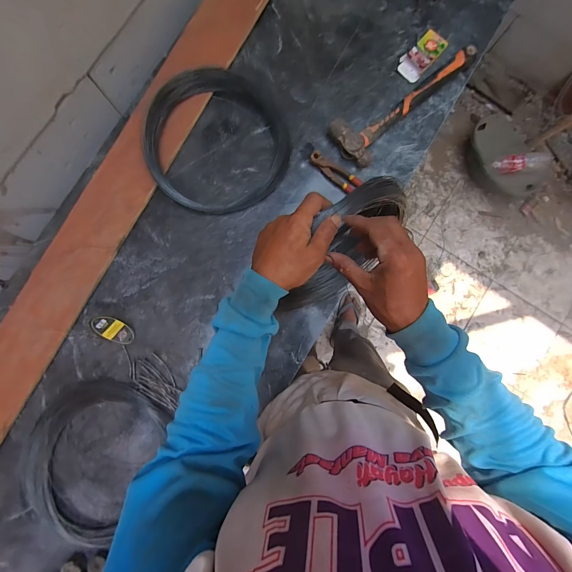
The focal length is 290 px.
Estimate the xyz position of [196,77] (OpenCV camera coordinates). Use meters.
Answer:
(-0.179, -0.418, 0.580)

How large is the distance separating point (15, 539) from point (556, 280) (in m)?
2.062

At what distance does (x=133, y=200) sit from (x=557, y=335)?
1851mm

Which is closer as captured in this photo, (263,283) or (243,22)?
(263,283)

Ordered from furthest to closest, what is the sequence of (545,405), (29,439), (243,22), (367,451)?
(545,405) → (243,22) → (29,439) → (367,451)

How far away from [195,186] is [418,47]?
572 mm

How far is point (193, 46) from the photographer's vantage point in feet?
2.068

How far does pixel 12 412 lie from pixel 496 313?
174.6 cm

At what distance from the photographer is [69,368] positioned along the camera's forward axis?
58.8 cm

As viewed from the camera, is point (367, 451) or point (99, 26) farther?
point (99, 26)

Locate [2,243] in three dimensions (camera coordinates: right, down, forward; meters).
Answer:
(-0.658, -0.098, 0.672)

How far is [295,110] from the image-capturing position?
25.07 inches

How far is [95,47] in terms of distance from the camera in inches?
24.08

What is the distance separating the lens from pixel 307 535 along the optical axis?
217 millimetres

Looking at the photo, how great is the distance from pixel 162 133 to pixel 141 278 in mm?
309

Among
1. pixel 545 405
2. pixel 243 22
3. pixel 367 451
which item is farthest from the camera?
pixel 545 405

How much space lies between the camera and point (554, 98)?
4.357 feet

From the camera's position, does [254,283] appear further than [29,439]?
No

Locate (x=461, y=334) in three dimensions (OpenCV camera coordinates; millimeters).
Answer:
(194, 54, 321)

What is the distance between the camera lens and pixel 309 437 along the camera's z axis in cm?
35.1

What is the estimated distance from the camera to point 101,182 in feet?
1.995

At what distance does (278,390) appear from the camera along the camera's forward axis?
59.6 cm

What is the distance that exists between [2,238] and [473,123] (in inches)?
71.60
